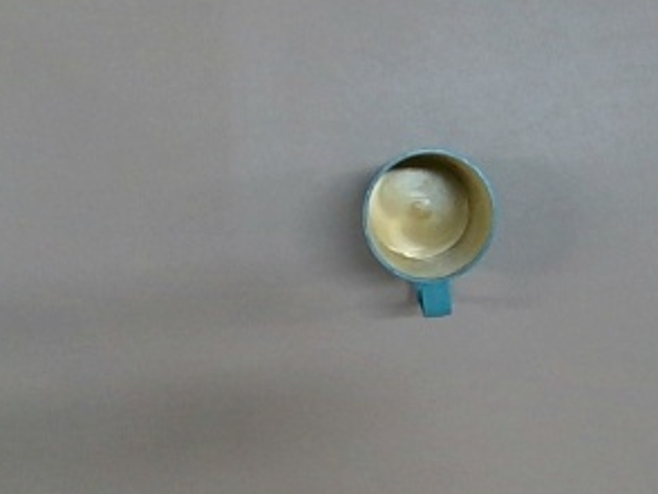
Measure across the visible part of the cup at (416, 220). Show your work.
Real span ≈ 8.9 cm
Endpoints: (367, 192), (480, 256)
Apparent span = √((480 − 367)² + (256 − 192)²) = 130 px
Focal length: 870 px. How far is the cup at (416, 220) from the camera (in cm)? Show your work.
Depth = focal length × real span ÷ apparent span = 870 × 8.9 ÷ 130 = 59.6 cm
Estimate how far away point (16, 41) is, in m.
0.606
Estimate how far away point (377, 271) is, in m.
0.619
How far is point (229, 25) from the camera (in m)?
0.606
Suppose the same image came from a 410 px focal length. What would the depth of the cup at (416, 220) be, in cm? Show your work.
Depth = focal length × real span ÷ apparent span = 410 × 8.9 ÷ 130 = 28.1 cm
